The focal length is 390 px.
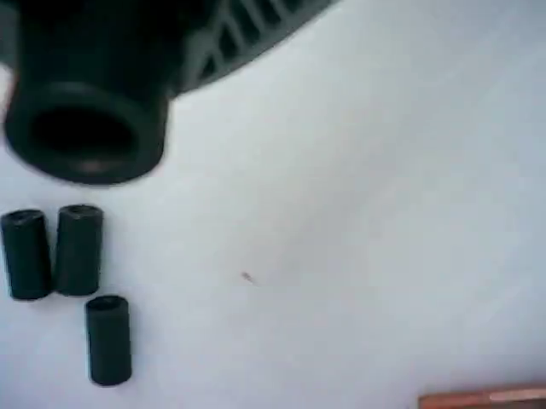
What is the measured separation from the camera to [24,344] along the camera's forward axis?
28.2 cm

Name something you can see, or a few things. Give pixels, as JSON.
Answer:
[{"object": "sleeve", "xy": [85, 119]}]
